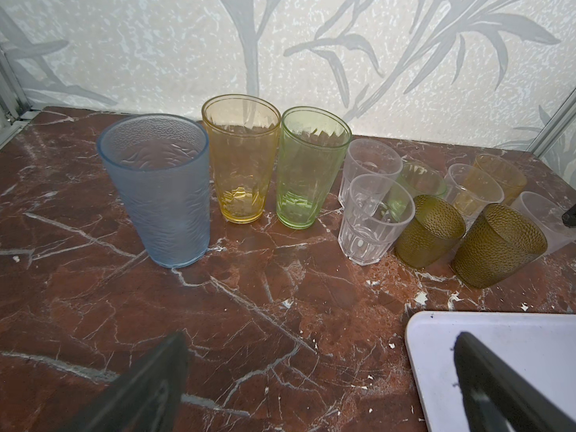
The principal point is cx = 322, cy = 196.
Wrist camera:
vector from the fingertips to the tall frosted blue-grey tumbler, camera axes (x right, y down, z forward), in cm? (-17.1, -9.7, 17.2)
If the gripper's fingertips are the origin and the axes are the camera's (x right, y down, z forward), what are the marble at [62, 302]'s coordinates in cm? (-24.9, 4.4, 16.1)
